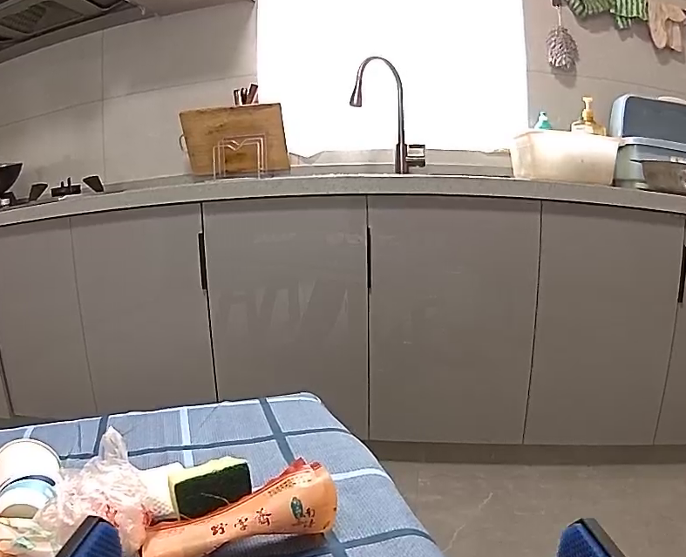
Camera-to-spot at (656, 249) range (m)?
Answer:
I'd say 1.21 metres.
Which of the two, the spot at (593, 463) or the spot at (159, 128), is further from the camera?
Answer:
The spot at (159, 128) is farther.
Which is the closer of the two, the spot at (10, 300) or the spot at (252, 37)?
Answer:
The spot at (10, 300), by the look of it.
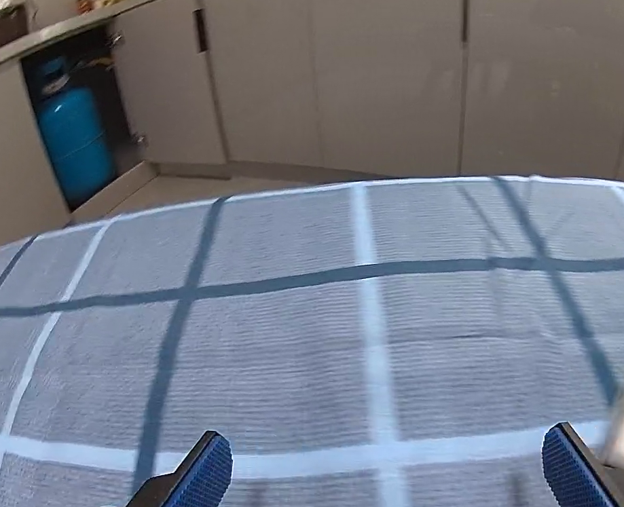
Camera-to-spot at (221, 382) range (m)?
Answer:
I'd say 0.18 metres.
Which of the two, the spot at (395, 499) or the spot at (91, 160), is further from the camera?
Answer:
The spot at (91, 160) is farther.
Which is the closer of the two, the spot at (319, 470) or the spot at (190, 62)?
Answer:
The spot at (319, 470), by the look of it.
